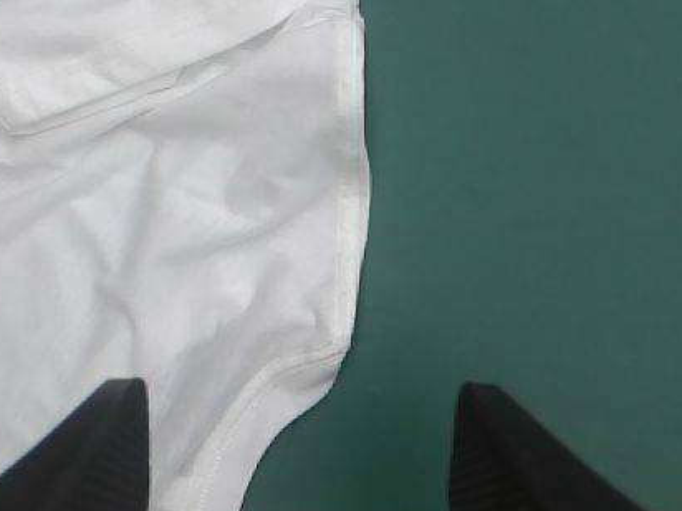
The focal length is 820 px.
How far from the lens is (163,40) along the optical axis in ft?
1.274

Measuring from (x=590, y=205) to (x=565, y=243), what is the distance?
21 millimetres

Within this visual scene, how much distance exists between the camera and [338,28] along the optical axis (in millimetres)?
385

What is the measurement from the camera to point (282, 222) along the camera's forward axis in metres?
0.381

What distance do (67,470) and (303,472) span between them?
28.5cm

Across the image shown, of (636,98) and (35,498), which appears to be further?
(636,98)

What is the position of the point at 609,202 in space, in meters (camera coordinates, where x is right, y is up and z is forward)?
(0.120, 0.024, 0.377)

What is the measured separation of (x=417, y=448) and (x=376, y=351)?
0.045 metres

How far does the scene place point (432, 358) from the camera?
37.0cm

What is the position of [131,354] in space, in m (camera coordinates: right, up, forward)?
(-0.097, -0.046, 0.374)

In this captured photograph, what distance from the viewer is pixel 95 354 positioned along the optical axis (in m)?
0.375

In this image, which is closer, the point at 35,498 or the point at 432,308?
the point at 35,498

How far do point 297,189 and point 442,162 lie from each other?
2.73 inches

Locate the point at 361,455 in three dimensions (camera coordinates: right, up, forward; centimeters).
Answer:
(0.9, -8.8, 36.5)

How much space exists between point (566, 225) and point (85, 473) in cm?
31.6

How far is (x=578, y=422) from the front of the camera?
1.185ft

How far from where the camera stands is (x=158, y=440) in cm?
36.3

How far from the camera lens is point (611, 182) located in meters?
0.378

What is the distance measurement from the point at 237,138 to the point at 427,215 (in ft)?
0.321

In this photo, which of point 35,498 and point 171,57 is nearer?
point 35,498

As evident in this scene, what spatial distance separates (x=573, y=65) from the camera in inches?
15.29
